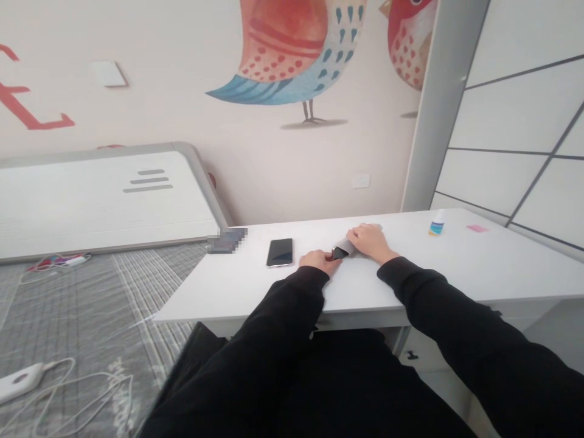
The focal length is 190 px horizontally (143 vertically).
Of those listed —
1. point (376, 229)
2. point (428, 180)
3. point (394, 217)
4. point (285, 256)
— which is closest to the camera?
point (376, 229)

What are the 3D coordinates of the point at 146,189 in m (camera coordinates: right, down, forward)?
(-0.609, -0.166, 0.877)

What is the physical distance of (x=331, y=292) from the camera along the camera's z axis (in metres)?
0.390

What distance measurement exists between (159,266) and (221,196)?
20.15 inches

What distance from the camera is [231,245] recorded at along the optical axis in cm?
62.5

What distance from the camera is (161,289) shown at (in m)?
0.725

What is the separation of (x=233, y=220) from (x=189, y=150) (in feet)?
1.556

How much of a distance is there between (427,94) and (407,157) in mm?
320

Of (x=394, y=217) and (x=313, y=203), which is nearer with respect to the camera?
(x=394, y=217)

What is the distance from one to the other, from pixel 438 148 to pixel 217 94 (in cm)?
93.9

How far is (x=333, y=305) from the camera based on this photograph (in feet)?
1.188

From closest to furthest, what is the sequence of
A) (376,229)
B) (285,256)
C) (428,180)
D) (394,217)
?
(376,229)
(285,256)
(394,217)
(428,180)

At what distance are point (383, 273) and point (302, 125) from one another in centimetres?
86.9

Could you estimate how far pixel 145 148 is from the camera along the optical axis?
847 millimetres

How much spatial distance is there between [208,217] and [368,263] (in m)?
0.760

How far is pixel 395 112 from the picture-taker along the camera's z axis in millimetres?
841

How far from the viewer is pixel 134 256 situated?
100.6 centimetres

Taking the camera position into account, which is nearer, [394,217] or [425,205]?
[394,217]

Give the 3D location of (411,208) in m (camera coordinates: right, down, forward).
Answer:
(0.666, -0.079, 1.021)

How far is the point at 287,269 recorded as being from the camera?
0.478 metres

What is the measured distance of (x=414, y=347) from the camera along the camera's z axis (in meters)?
0.526

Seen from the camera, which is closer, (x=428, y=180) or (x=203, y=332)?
(x=203, y=332)

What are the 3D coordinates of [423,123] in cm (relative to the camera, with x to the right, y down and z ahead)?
(56.6, -54.2, 79.3)
